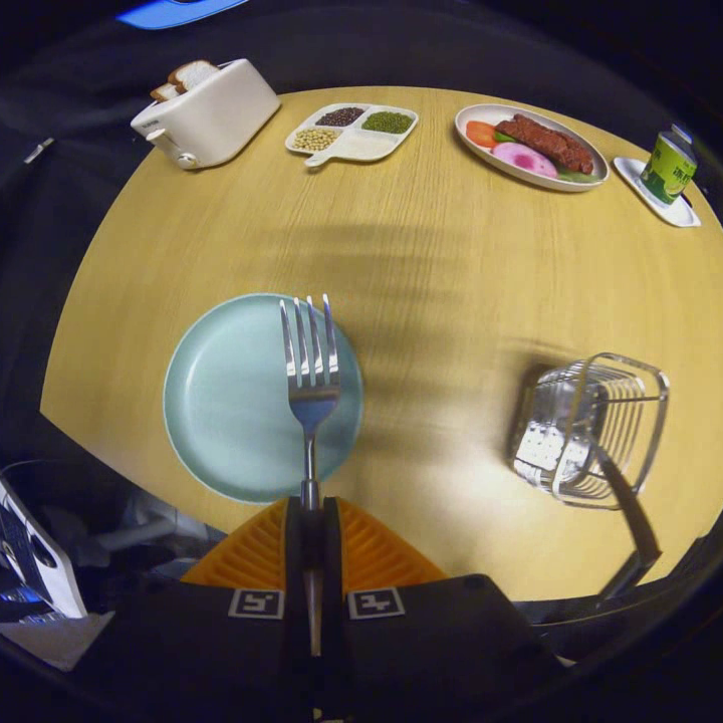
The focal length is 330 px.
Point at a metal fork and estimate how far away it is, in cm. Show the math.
Pixel: (323, 393)
Edge pixels: (290, 404), (339, 400)
Size in the image = sqrt((339 - 290)**2 + (404 - 400)**2) = 49 px
Real size ~ 2.4 cm
Depth = focal length * real size / size in the image = 330 * 2.4 / 49 = 16.2 cm
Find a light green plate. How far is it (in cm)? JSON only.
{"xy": [234, 430], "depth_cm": 31.2}
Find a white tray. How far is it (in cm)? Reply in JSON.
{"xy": [364, 144], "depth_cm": 30.6}
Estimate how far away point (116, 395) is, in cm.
37.9
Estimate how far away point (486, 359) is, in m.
0.250
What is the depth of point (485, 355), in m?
0.251
